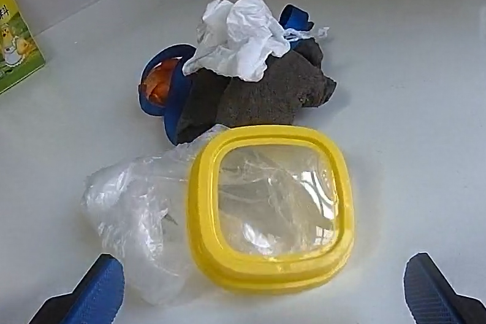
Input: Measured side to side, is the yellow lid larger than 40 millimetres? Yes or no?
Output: Yes.
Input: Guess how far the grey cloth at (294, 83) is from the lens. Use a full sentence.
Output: The distance from the camera to the grey cloth at (294, 83) comes out to 193 millimetres.
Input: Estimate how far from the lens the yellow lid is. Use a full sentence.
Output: Seen from the camera, the yellow lid lies at a depth of 148 millimetres.
